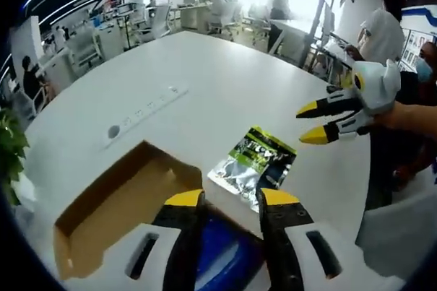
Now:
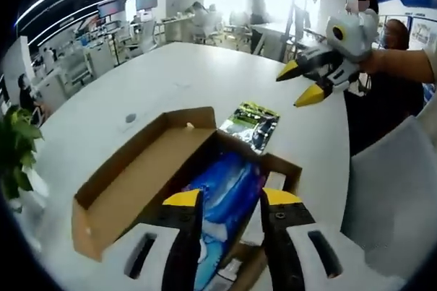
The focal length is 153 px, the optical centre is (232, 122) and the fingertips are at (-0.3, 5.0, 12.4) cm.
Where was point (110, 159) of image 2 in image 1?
[90, 187]
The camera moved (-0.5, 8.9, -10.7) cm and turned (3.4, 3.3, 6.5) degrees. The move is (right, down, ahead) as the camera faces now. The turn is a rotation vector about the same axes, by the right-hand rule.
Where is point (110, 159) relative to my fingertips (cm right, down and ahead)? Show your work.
In image 1: (90, 187)
Lens distortion: too large to triangulate
Estimated depth ~ 22.3 cm
Right of the camera ~ -24.0 cm
Down from the camera ~ 7.2 cm
From the fingertips = (right, down, depth) - fingertips = (-24.0, 7.2, 22.3) - (-0.3, 5.0, 12.4) = (-23.7, 2.2, 9.9) cm
Would the fingertips close on that exact spot? no
